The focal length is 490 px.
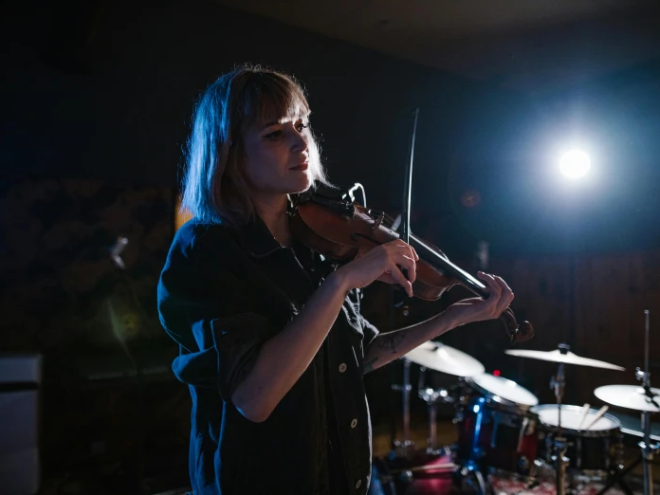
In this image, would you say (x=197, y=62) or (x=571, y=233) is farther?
(x=571, y=233)

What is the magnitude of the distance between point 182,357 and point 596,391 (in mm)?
2757

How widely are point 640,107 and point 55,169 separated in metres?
5.38

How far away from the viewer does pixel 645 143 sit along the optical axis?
478cm

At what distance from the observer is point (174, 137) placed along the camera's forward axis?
4018 mm

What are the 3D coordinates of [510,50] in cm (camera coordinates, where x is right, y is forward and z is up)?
(180, 484, 196)

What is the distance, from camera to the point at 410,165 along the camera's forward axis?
132 cm

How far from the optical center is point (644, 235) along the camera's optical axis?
458 centimetres

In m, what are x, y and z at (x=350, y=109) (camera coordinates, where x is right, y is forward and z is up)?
(0.20, 4.83, 1.36)

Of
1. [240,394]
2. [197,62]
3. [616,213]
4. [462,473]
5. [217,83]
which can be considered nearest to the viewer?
[240,394]

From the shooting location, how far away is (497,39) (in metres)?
4.62

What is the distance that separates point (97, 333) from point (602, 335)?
4.41m

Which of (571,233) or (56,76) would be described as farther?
(571,233)

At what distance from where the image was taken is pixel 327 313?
94cm

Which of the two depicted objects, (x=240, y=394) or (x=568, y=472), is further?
(x=568, y=472)

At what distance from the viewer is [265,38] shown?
4354 mm

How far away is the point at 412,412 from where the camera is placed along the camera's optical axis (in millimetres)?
5230

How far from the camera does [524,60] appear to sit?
16.5 feet

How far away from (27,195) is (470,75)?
4491 millimetres

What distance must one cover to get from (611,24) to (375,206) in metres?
2.63

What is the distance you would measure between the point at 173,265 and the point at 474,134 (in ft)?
16.8

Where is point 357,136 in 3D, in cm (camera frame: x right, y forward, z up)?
(28, 488, 111)

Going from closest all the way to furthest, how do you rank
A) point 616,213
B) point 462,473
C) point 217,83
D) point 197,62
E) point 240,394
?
1. point 240,394
2. point 217,83
3. point 462,473
4. point 197,62
5. point 616,213
